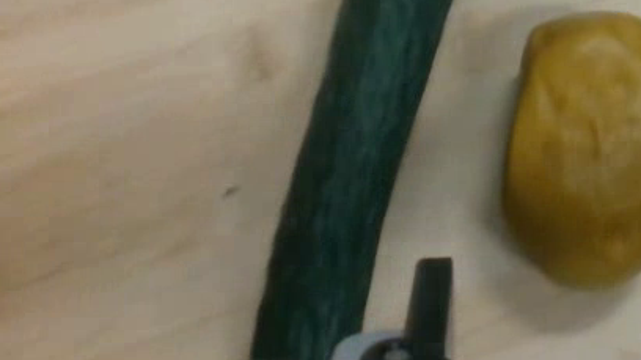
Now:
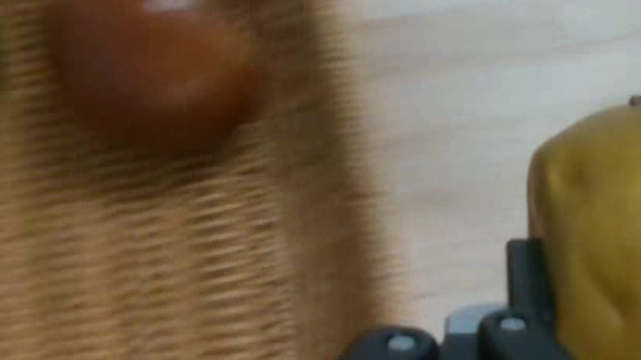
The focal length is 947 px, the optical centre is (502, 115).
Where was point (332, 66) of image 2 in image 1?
out of view
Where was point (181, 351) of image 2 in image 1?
out of view
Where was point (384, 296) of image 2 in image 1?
out of view
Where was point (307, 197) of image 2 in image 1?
out of view
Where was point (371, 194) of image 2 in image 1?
out of view
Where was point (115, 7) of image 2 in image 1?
out of view
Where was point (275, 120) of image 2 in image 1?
out of view
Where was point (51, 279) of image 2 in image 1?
out of view
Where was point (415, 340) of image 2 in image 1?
on the gripper
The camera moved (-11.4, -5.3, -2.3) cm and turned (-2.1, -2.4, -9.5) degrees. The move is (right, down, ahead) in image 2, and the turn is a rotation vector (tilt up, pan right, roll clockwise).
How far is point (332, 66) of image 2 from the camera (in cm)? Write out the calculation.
Same point in image 1: out of view, so can't triangulate
Depth ≈ 31.2 cm
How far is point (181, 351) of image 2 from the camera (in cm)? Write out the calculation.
Same point in image 1: out of view, so can't triangulate
Depth ≈ 34.2 cm
